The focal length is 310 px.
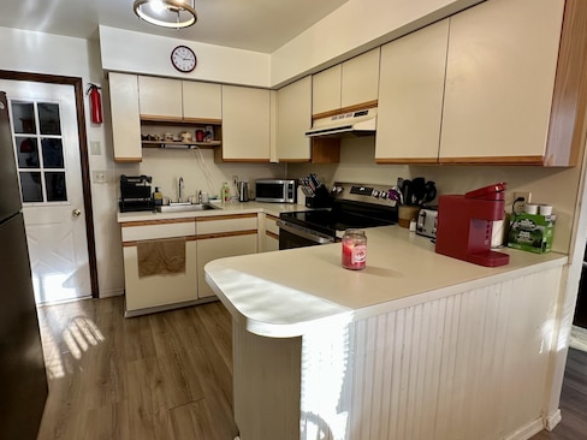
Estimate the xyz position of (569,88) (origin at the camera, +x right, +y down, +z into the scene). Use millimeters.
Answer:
(1142, -555, 1412)

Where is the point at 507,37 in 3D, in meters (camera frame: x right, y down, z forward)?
(0.94, -0.82, 1.48)

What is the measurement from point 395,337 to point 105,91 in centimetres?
318

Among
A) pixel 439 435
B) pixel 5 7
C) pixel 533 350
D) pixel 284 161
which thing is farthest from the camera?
pixel 284 161

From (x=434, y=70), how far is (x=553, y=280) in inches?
47.3

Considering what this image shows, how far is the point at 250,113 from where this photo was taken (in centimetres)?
314

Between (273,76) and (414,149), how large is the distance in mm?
1794

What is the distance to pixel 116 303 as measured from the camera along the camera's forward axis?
9.65 feet

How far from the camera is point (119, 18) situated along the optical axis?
221 centimetres

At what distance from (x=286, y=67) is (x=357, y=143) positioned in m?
0.97

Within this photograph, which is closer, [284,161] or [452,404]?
[452,404]

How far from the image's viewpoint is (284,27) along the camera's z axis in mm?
2480

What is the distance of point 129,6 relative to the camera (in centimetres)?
205

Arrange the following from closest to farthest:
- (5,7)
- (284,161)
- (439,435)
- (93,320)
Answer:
1. (439,435)
2. (5,7)
3. (93,320)
4. (284,161)

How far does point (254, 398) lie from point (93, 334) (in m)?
1.85

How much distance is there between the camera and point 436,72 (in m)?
1.76

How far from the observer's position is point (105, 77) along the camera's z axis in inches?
106

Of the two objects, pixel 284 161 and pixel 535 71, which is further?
pixel 284 161

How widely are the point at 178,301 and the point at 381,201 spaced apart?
2.00m

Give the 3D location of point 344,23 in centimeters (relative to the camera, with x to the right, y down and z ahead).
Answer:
(34, -138, 218)

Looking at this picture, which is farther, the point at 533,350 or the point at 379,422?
the point at 533,350

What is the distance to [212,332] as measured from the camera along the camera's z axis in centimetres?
252

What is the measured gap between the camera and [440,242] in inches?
62.6
